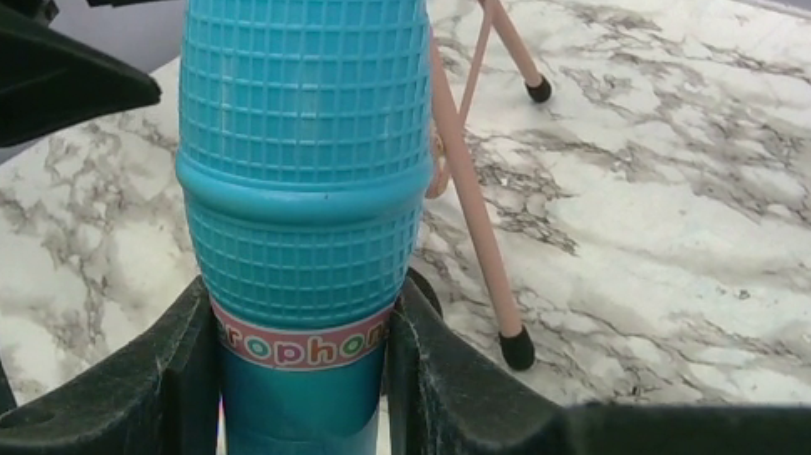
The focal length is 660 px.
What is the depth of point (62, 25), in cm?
75.3
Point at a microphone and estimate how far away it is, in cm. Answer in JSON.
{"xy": [305, 159], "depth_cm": 9.5}
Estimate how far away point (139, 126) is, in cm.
72.4
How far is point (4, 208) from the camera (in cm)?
68.3
